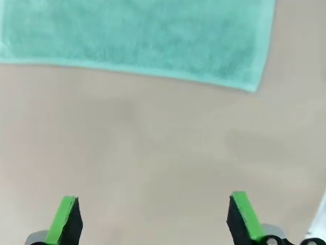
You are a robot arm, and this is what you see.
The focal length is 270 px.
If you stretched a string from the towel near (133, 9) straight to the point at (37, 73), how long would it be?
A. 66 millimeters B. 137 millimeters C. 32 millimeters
B.
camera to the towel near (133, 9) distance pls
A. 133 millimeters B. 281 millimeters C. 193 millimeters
B.
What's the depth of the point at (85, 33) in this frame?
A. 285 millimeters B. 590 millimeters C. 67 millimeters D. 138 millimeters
A.
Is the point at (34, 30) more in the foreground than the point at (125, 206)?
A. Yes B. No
A.
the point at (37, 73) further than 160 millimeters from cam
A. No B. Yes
B.
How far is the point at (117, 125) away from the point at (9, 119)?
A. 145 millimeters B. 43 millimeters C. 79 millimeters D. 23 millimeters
A.
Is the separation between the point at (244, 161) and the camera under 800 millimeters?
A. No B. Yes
B.
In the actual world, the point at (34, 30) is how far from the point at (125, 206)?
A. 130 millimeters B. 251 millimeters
B.
